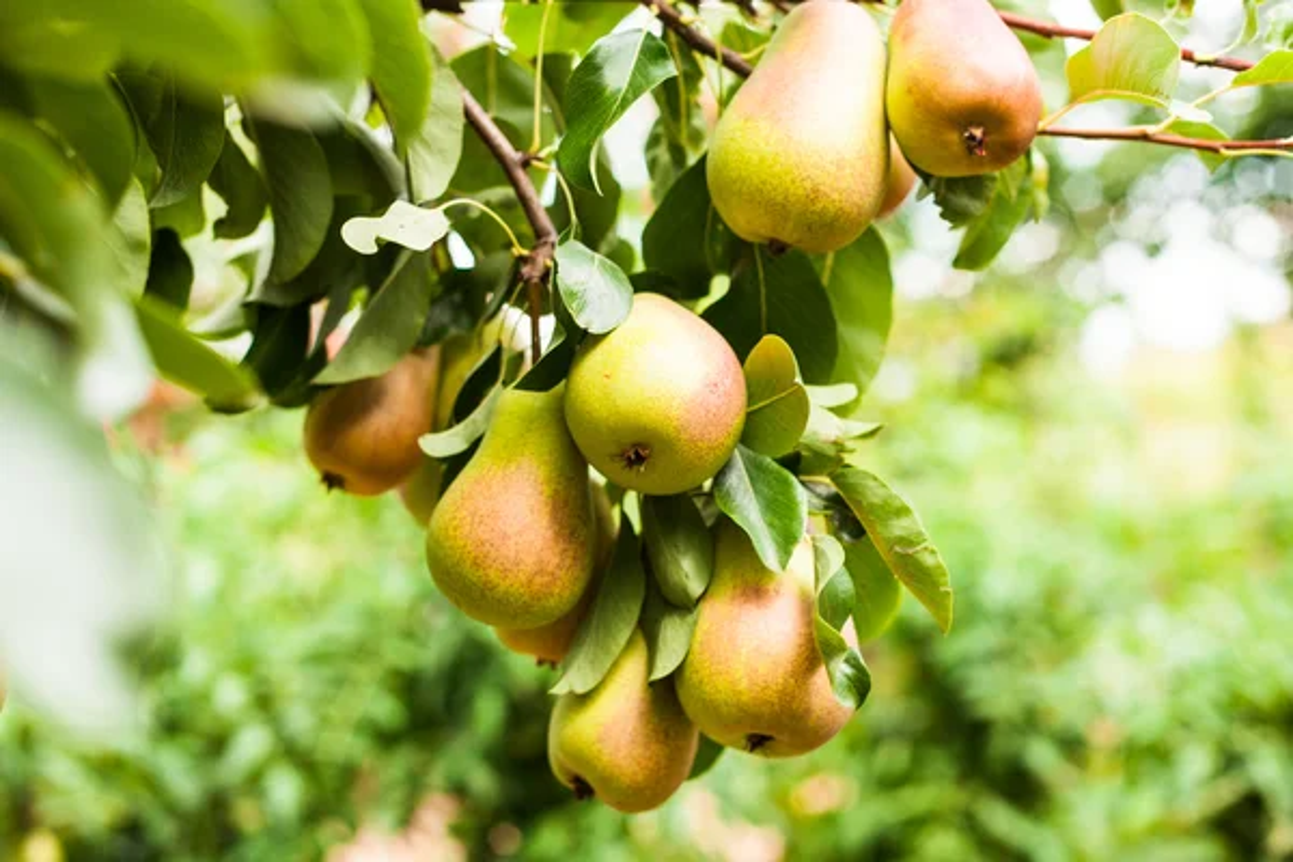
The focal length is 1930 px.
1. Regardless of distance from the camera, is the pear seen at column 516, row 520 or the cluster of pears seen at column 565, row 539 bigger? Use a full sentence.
Of the pear seen at column 516, row 520 and the cluster of pears seen at column 565, row 539, the object with the longer maximum extent is the cluster of pears.
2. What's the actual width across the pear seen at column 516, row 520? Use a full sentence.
The breadth of the pear seen at column 516, row 520 is about 6.2 cm.
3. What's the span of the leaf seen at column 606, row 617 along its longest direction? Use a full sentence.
The span of the leaf seen at column 606, row 617 along its longest direction is 7.0 cm.
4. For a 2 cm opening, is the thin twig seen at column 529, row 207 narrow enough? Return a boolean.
true
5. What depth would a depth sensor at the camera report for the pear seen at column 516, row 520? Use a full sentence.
From where the picture was taken, the pear seen at column 516, row 520 is about 74.7 cm away.
